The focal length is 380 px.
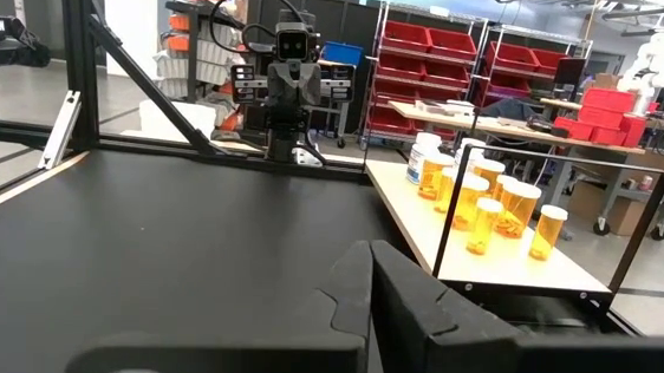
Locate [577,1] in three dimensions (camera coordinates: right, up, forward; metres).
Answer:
(2.939, 2.216, 4.568)

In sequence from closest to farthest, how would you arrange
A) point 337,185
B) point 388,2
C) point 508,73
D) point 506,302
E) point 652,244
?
1. point 506,302
2. point 337,185
3. point 652,244
4. point 388,2
5. point 508,73

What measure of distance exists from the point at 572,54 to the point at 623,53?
55.2cm

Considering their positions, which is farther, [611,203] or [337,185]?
[611,203]

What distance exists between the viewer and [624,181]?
3088 mm

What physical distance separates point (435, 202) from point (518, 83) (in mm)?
4669

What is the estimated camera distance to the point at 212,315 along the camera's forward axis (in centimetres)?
34.1

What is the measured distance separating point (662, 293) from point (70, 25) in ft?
10.191

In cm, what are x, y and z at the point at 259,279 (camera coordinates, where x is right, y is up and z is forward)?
(-7.7, -9.8, 40.4)

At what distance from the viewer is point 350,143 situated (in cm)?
447.6

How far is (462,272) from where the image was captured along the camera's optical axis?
393 mm

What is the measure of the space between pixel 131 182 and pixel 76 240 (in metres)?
0.185

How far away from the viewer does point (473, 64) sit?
432.1cm

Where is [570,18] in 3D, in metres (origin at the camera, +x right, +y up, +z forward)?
(2.882, 2.037, 4.613)

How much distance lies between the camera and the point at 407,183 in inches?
25.56

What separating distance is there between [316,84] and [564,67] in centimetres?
410.4

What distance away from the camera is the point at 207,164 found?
0.719 m

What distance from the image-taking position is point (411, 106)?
2.880 metres

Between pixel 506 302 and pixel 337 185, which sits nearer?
pixel 506 302

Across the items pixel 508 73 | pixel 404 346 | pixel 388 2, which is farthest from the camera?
pixel 508 73

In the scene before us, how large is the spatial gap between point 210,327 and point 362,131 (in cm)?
425.7

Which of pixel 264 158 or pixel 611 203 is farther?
pixel 611 203

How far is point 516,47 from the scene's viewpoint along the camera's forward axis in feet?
14.674
